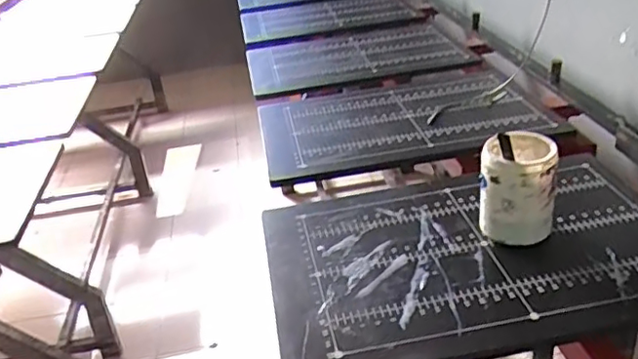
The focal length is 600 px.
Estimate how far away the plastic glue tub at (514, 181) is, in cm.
86.1
